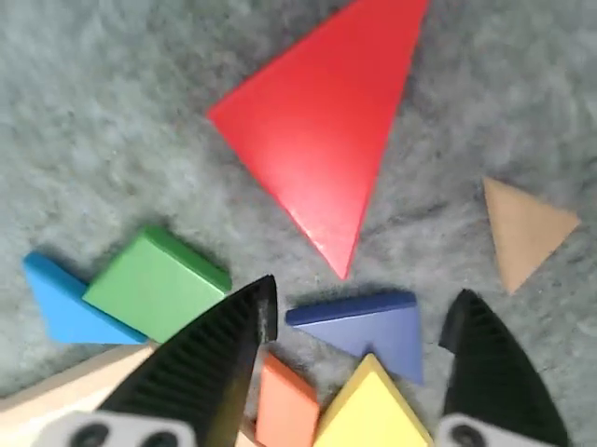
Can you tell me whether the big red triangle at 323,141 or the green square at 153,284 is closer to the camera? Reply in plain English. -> The big red triangle is the nearer one.
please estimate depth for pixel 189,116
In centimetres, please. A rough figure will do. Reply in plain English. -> The camera is 12 centimeters from pixel 189,116.
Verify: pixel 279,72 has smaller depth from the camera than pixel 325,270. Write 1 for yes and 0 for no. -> 1
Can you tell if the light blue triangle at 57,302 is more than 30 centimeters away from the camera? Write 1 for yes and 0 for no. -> 0
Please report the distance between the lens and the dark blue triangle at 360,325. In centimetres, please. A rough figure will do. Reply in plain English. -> I'd estimate 16 centimeters.
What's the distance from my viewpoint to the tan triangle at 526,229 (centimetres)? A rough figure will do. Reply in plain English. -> I'd say 13 centimeters.
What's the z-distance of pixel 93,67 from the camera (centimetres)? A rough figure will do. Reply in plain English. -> Looks like 11 centimeters.
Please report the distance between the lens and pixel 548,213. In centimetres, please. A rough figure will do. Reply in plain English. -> 13 centimeters or so.
